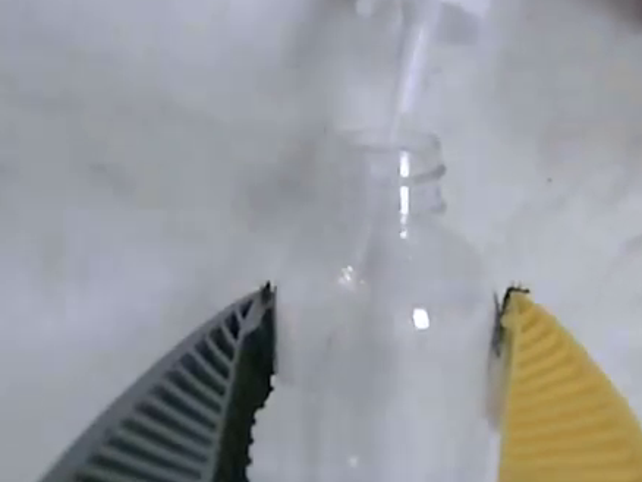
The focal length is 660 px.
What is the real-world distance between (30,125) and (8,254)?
0.032 m

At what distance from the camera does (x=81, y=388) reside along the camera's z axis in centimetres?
16.9

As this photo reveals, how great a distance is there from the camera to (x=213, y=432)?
96 millimetres

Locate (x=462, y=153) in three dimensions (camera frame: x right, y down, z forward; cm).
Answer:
(3.2, -2.0, 14.7)

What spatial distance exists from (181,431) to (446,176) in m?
0.082

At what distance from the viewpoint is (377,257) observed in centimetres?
14.0

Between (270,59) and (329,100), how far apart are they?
0.051 ft

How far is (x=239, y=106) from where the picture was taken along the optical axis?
147 millimetres

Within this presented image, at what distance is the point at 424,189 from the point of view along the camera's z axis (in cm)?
14.4

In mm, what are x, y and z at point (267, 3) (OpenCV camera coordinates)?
(-11, -51, 140)

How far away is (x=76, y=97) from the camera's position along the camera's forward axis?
148 mm

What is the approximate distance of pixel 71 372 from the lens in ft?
0.552

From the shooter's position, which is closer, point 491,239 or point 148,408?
point 148,408

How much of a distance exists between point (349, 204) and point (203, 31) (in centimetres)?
4.9

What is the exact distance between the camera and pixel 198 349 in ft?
0.371

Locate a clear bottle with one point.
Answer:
(392, 226)

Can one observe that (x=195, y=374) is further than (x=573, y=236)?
No
